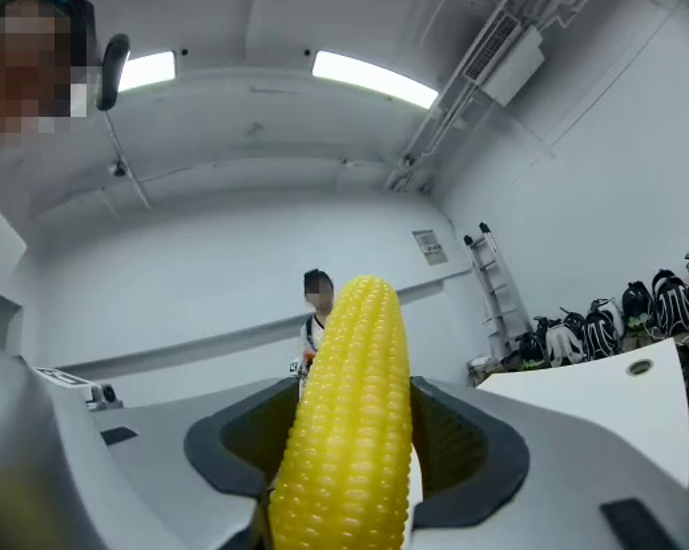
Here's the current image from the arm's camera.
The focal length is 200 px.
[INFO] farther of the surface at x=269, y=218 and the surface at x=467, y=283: the surface at x=467, y=283
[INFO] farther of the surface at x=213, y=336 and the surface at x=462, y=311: the surface at x=462, y=311
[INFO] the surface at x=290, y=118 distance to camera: 1.8m
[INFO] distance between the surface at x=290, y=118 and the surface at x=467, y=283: 3.0m
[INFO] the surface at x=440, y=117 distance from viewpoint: 2.0m
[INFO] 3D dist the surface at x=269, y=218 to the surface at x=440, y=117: 2.5m
